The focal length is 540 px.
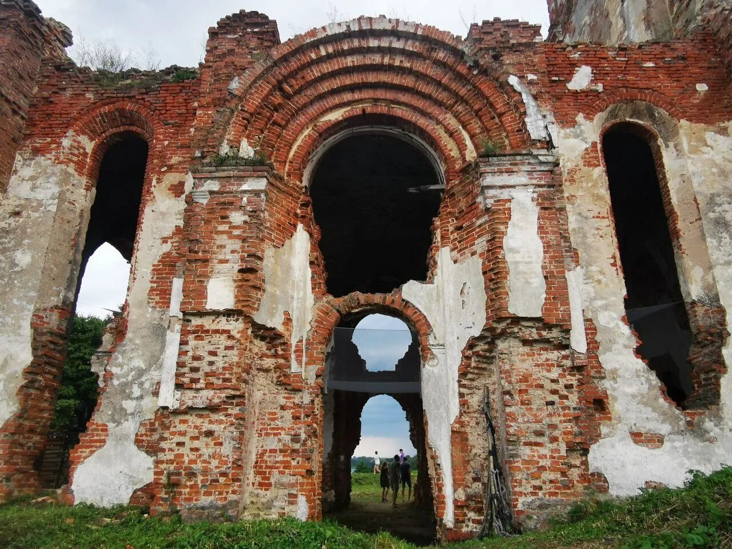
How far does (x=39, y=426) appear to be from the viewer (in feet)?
24.3

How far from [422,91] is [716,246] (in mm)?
4619

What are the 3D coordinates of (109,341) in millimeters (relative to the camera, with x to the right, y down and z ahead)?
(-3607, 945, 7594)

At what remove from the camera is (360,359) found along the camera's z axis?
42.7ft

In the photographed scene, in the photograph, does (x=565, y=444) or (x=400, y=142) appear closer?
(x=565, y=444)

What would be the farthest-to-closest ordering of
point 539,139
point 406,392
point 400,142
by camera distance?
point 406,392, point 400,142, point 539,139

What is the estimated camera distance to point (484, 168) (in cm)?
731

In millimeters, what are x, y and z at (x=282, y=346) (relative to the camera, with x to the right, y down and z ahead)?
(-1087, 939, 7008)

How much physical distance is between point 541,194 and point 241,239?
4.01 meters

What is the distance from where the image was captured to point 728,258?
7188mm

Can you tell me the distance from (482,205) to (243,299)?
3.38m

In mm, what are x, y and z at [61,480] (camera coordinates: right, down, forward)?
(-5433, 3668, 9633)

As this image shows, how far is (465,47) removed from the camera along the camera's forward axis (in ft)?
26.2

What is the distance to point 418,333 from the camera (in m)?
7.25

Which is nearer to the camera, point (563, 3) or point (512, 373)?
point (512, 373)

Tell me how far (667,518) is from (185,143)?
786cm

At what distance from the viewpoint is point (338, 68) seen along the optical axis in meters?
8.20

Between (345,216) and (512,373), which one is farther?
(345,216)

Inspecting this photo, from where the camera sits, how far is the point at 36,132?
873 centimetres

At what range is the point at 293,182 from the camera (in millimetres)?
7820

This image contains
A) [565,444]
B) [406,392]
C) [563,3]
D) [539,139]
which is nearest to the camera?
[565,444]

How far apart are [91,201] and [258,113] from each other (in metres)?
3.14

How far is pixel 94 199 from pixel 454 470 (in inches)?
272
